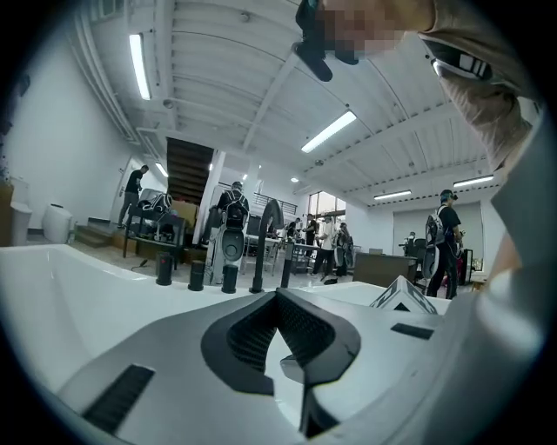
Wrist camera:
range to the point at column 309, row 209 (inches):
208
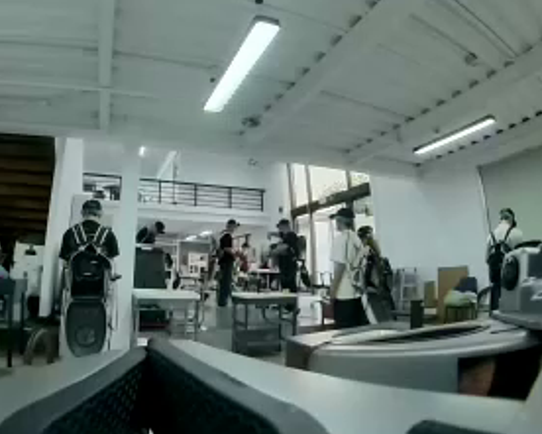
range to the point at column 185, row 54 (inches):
90
